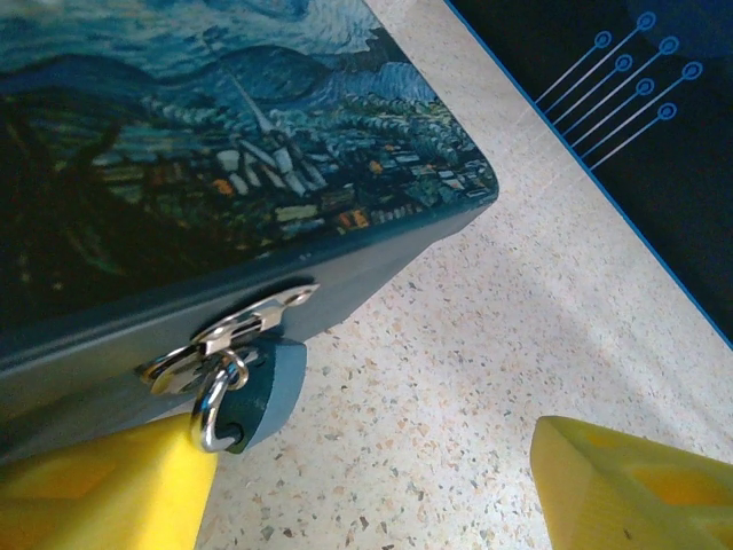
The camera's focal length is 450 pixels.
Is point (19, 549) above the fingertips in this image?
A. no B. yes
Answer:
A
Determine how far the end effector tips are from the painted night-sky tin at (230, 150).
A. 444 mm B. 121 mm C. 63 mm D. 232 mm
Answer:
C
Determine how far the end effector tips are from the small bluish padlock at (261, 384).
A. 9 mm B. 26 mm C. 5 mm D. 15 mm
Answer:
B
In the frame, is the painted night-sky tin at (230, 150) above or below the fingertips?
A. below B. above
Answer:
B
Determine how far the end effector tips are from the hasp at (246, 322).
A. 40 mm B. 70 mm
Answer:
A
